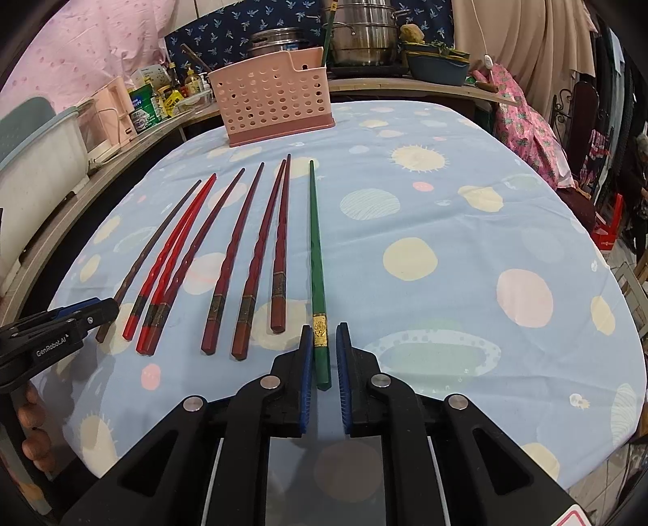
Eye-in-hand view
Prompt: Find the depth of the spot at pixel (191,347). [m]
Response: approx. 0.135 metres

Prompt: Which lies at the greater depth: the spot at pixel (538,257) or the spot at pixel (310,74)?
Response: the spot at pixel (310,74)

Prompt: Camera distance of the spot at pixel (354,282) in m?
Response: approx. 0.151 metres

Prompt: Not the pixel distance, the real one: how far is the spot at pixel (317,239) from the spot at pixel (456,351) in m?
Response: approx. 0.117 metres

Prompt: What's the distance from my viewpoint to the spot at pixel (310,85) in m?
Response: approx. 0.307 metres

Prompt: What's the distance to the spot at pixel (456,351) from the camera position in m?
Response: approx. 0.111 metres

Prompt: Taking 0.078 metres as the threshold, is the spot at pixel (317,239) beyond it from the camera?
Response: yes

Prompt: So how far is the spot at pixel (354,282) from the spot at pixel (310,74) in m?
Response: approx. 0.340 metres

